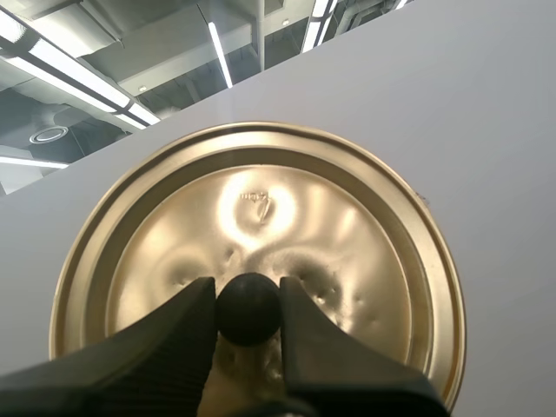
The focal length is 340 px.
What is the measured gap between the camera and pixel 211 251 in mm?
143

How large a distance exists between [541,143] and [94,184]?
23.7 cm

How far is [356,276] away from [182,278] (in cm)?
7.3

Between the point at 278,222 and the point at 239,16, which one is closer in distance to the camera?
the point at 278,222

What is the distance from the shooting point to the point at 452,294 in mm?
135

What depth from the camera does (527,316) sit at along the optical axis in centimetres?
15.8

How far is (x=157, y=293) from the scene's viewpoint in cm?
14.3

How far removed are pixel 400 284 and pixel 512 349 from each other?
68 millimetres

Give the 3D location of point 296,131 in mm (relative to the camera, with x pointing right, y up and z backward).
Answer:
(5, 33, -147)

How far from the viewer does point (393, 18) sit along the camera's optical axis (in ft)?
0.65

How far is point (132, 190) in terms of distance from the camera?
14.7 centimetres

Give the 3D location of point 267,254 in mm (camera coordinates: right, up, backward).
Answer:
(-7, -19, -141)

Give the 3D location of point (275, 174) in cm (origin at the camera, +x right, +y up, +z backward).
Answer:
(-0.4, 1.5, -15.0)

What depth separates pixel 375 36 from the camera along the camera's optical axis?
194mm

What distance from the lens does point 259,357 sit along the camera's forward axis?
13.6 centimetres

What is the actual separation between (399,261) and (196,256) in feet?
0.28

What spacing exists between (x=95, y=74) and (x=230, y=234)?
40.5 cm

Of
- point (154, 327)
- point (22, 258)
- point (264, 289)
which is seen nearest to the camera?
point (154, 327)

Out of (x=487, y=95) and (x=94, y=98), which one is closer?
(x=487, y=95)

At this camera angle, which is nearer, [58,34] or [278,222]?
[278,222]

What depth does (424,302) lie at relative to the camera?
0.14 metres

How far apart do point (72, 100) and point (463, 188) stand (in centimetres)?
48.2

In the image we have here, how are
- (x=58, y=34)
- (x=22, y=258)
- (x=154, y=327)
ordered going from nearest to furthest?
(x=154, y=327), (x=22, y=258), (x=58, y=34)
